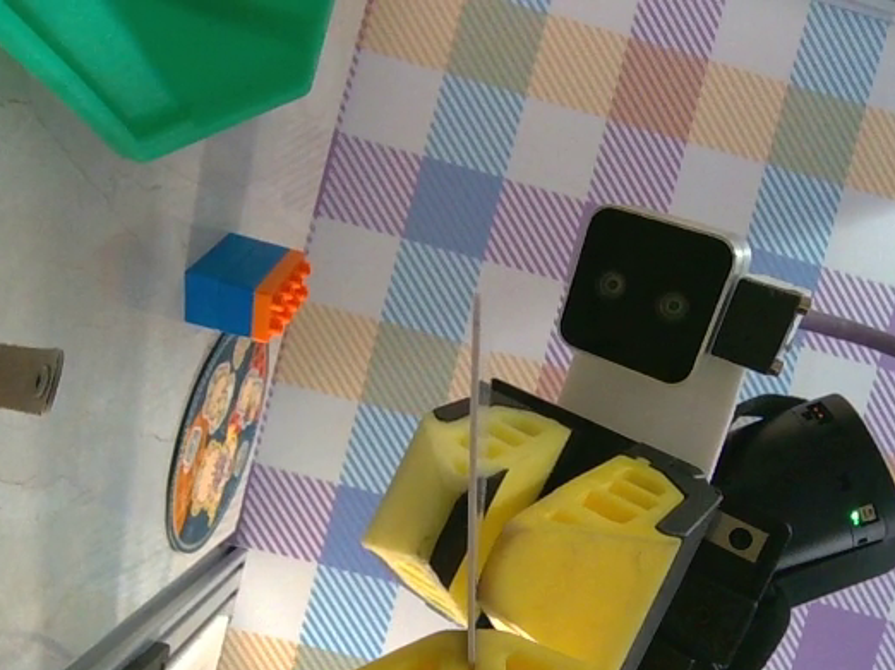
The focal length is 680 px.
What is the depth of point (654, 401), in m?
0.194
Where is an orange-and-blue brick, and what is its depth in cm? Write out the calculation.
Location: (244, 290)
Edges: (188, 272), (302, 302)
Size in the image = √((302 − 188)² + (302 − 272)²) = 118 px
Actual size ≈ 6.8 cm
Depth = focal length × actual size ÷ size in the image = 680 × 6.8 ÷ 118 = 39.2 cm
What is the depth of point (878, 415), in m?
0.726
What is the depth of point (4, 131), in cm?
20.3
